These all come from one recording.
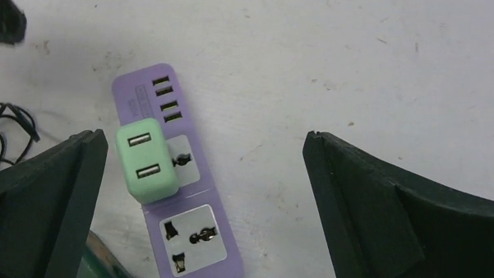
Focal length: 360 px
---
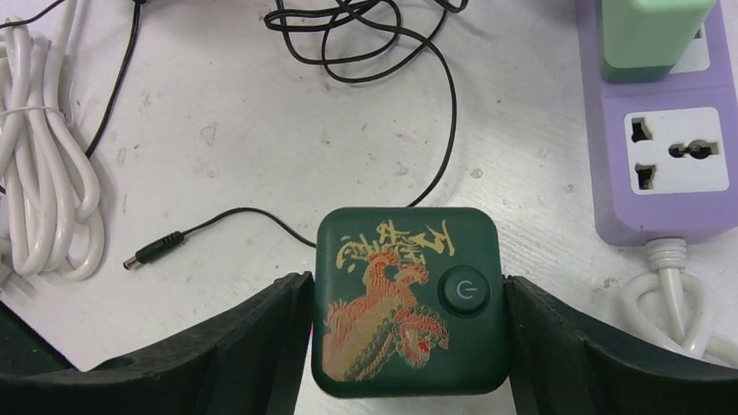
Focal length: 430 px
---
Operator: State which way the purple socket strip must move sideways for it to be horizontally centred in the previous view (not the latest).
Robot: right
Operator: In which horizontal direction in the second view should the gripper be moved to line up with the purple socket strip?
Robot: right
